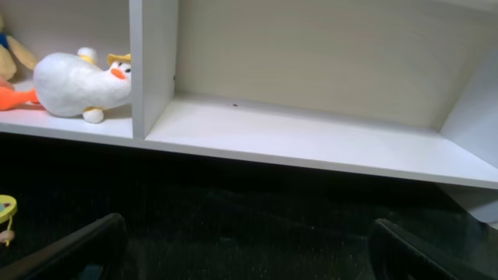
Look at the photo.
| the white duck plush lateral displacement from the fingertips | 198mm left |
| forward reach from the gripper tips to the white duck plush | 210mm |
